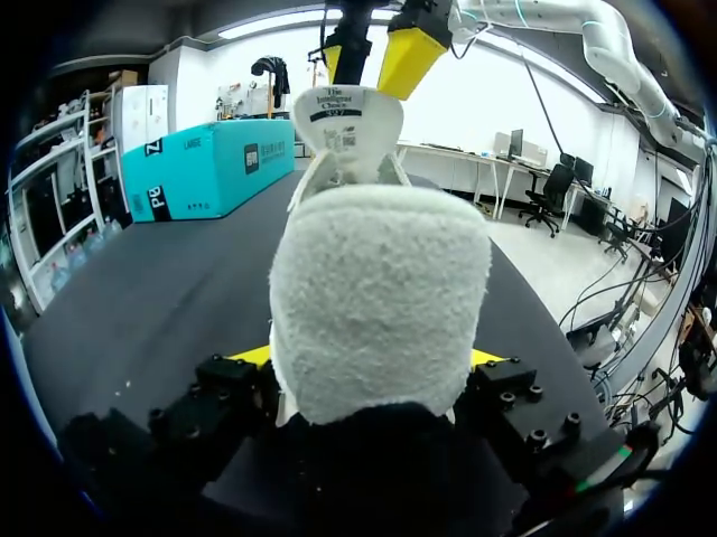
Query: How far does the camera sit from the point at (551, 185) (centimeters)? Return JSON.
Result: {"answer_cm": 215.6}
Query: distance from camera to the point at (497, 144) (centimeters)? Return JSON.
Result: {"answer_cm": 274.9}
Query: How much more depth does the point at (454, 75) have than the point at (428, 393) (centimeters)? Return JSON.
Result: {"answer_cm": 221.5}
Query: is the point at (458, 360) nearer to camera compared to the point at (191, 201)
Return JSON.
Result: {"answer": true}
